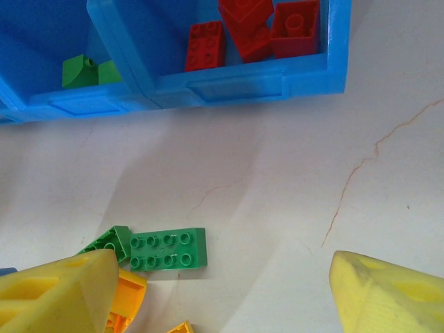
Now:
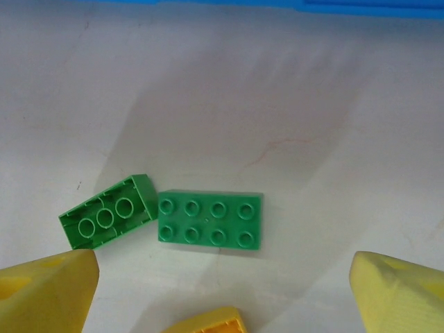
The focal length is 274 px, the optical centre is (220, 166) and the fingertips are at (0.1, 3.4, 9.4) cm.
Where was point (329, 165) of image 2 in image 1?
[246, 201]
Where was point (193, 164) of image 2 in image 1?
[158, 213]
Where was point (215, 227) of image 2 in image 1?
[167, 253]
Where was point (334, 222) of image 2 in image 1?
[255, 242]
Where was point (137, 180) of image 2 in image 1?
[118, 229]
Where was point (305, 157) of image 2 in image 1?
[229, 198]
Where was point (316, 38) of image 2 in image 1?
[226, 120]
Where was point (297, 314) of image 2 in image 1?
[238, 324]
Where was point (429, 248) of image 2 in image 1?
[324, 253]
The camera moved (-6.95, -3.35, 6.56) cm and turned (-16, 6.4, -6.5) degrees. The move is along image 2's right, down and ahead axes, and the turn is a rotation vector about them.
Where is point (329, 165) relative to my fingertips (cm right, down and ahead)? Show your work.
In image 1: (246, 201)
Lens distortion: small
Without the rotation = (246, 201) rotated by (16, -6.4, 6.5) degrees = (215, 125)
Shift in x = 215 - 329 = -114 px
Pixels from centre = 215 - 220 = -5 px
Depth = (focal length · move right - pixels from centre · move ahead) / shift = (274 · (-6.95) - (-5) · 6.56) / (-114) = (-1904.3 - (-32.8)) / (-114) = -1871.5 / (-114) = 16.4 cm
Right of the camera = (x - centre x) · depth / focal length = (329 - 220) · 16.4 / 274 = 6.5 cm
Down from the camera = (y - centre y) · depth / focal length = (165 - 166) · 16.4 / 274 = -0.1 cm
Offset = (right, down, depth) - fingertips = (6.5, -0.1, 16.4) - (0.1, 3.4, 9.4) = (6.4, -3.5, 7.0) cm
If I closed now, would that point be between the fingertips? no
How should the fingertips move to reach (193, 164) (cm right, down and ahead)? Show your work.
In image 1: (158, 213)
Lens distortion: small
Without the rotation = (158, 213) rotated by (16, -6.4, 6.5) degrees = (124, 127)
Shift in x = 124 - 193 = -69 px
Pixels from centre = 124 - 220 = -96 px
Depth = (focal length · move right - pixels from centre · move ahead) / shift = (274 · (-6.95) - (-96) · 6.56) / (-69) = (-1904.3 - (-629.76)) / (-69) = -1274.54 / (-69) = 18.5 cm
Right of the camera = (x - centre x) · depth / focal length = (193 - 220) · 18.5 / 274 = -1.8 cm
Down from the camera = (y - centre y) · depth / focal length = (164 - 166) · 18.5 / 274 = -0.1 cm
Offset = (right, down, depth) - fingertips = (-1.8, -0.1, 18.5) - (0.1, 3.4, 9.4) = (-1.9, -3.5, 9.1) cm
If I closed now, would that point be between the fingertips? no
